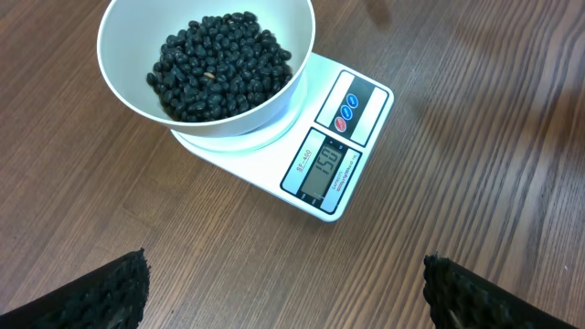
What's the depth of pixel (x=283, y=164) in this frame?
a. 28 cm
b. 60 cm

a

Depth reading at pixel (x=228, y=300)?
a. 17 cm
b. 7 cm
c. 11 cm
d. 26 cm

d

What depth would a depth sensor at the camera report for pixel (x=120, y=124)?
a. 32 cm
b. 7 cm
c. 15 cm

a

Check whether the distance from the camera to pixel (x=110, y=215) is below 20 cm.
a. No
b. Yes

a

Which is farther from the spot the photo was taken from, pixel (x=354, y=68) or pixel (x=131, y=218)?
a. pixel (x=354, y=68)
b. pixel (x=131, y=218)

a

